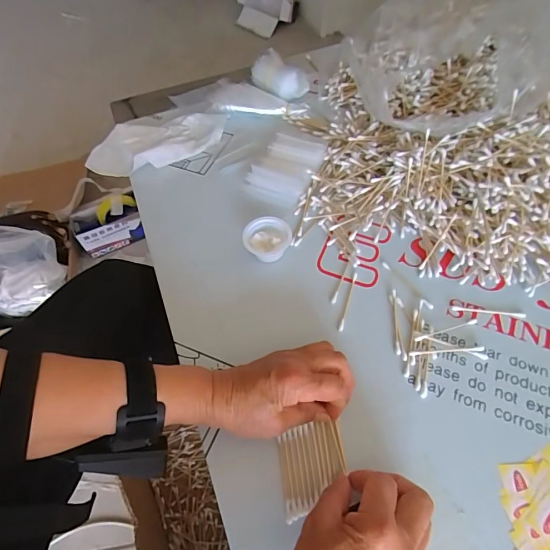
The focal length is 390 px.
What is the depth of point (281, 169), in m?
0.49
